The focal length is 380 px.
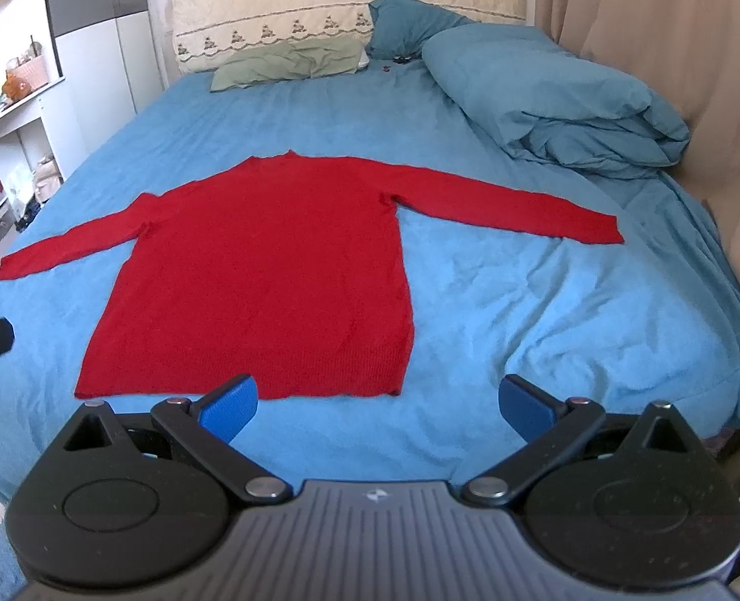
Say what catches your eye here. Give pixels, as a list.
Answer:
- curtain (675, 51)

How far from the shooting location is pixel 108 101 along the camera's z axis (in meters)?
1.106

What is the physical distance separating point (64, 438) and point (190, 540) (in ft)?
0.158

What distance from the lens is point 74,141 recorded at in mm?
920

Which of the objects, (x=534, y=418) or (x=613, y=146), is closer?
(x=534, y=418)

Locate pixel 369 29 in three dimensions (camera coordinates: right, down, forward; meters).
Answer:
(-0.008, -1.243, 1.421)

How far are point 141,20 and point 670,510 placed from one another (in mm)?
2180

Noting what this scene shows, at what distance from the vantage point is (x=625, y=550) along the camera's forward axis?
0.120 ft

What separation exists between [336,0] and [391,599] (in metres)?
1.918

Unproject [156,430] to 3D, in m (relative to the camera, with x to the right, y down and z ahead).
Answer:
(-0.052, 0.032, 0.078)

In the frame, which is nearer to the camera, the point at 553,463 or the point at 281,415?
the point at 553,463

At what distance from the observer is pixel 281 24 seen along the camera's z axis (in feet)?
4.545

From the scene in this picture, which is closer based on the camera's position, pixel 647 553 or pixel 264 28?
pixel 647 553

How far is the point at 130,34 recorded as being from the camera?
116.1 cm

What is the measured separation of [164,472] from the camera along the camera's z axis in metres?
0.057

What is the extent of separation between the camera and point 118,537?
1.54 inches

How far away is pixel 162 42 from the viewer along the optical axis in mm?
1412

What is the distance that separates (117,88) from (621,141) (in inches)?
69.28
